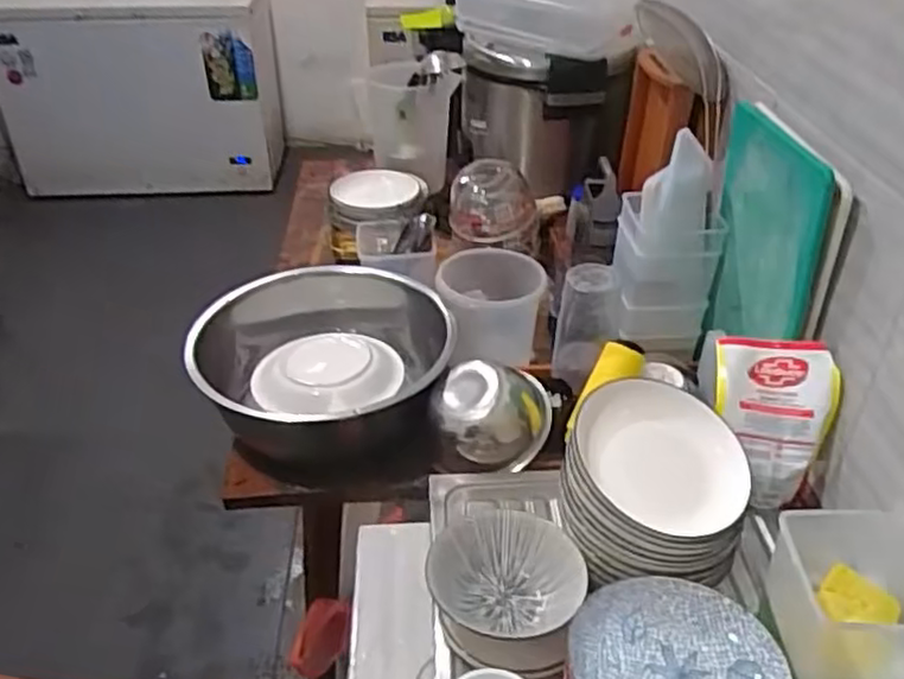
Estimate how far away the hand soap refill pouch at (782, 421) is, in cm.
95.0
